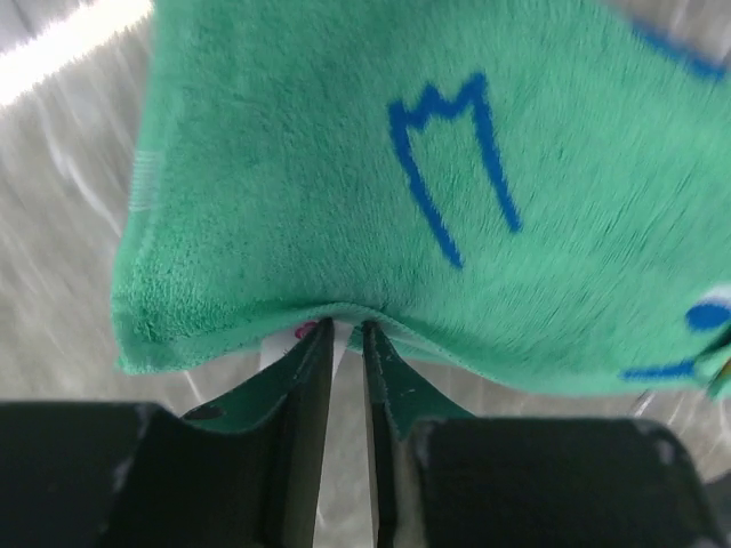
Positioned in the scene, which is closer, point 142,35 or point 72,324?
point 142,35

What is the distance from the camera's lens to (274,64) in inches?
4.12

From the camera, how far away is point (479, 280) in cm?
15.4

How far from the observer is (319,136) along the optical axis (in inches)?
4.58

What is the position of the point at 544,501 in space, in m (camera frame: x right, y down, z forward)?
(0.012, 0.015, 0.030)

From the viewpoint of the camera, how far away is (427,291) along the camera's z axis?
0.496 feet

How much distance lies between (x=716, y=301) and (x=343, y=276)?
166 mm

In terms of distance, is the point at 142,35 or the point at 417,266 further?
the point at 417,266

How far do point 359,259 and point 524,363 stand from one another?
90 mm

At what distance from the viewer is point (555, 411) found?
0.216 m

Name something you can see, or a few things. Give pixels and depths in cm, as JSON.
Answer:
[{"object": "green towel", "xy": [344, 171], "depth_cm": 12.3}]

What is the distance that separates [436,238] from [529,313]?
54mm

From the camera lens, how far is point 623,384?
20.5 cm

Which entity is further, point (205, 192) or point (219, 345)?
point (219, 345)

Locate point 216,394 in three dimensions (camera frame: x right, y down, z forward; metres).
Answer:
(-0.052, 0.041, 0.156)

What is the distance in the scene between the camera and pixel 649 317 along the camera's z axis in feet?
0.608

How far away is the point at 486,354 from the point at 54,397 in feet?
0.492

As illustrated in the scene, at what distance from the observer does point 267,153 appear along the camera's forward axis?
115 mm
